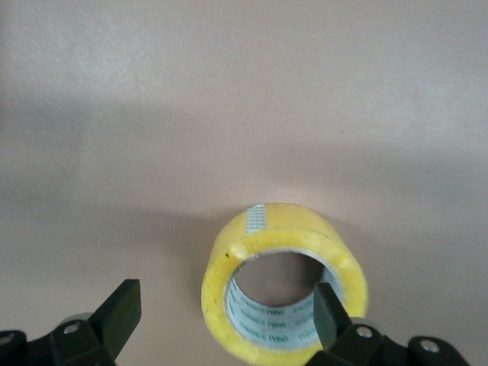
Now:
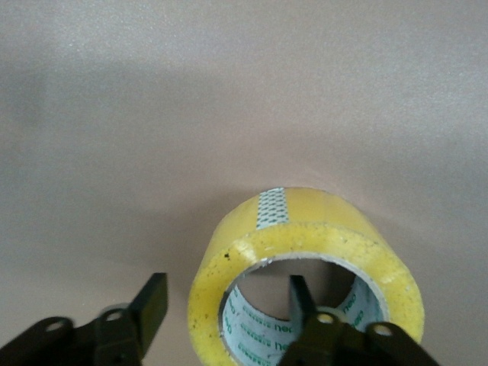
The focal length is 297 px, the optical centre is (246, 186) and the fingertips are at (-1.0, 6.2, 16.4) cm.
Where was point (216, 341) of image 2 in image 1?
[223, 320]
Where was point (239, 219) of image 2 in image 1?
[233, 228]
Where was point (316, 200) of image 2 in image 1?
[287, 211]
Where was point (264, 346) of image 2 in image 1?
[260, 325]
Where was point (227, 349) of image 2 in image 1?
[232, 325]
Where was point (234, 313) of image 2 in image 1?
[235, 301]
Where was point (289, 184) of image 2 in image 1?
[268, 201]
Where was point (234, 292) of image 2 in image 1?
[234, 286]
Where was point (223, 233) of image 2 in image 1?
[222, 239]
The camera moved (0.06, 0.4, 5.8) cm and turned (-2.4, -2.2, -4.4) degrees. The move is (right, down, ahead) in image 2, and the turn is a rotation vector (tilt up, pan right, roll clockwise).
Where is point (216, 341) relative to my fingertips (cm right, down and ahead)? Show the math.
In image 1: (223, 320)
Lens distortion: small
Corrected for the turn = (223, 320) rotated by (2.4, 2.2, 4.4) degrees = (225, 303)
Disparity in y = 303 - 341 = -38 px
Pixels from centre = 303 - 186 = 117 px
Depth = (focal length * move down - pixels from centre * move ahead) / disparity = (297 * 0.4 - 117 * 5.8) / (-38) = (118.8 - 678.6) / (-38) = -559.8 / (-38) = 14.7 cm
Right of the camera = (x - centre x) * depth / focal length = (216 - 246) * 14.7 / 297 = -1.5 cm
Down from the camera = (y - centre y) * depth / focal length = (341 - 186) * 14.7 / 297 = 7.7 cm
Offset = (right, down, depth) - fingertips = (-1.5, 7.7, 14.7) - (-1.0, 6.2, 16.4) = (-0.5, 1.5, -1.7) cm
If I closed now, would that point be between the fingertips? maybe
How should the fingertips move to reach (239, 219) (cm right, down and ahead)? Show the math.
In image 1: (233, 228)
Lens distortion: small
Corrected for the turn = (233, 228) rotated by (2.4, 2.2, 4.4) degrees = (242, 215)
Disparity in y = 215 - 219 = -4 px, too small to triangulate
Depth ≈ 14.8 cm
Right of the camera = (x - centre x) * depth / focal length = (239 - 246) * 14.8 / 297 = -0.3 cm
Down from the camera = (y - centre y) * depth / focal length = (219 - 186) * 14.8 / 297 = 1.6 cm
Offset = (right, down, depth) - fingertips = (-0.3, 1.6, 14.8) - (-1.0, 6.2, 16.4) = (0.7, -4.6, -1.6) cm
If I closed now, would that point be between the fingertips? no
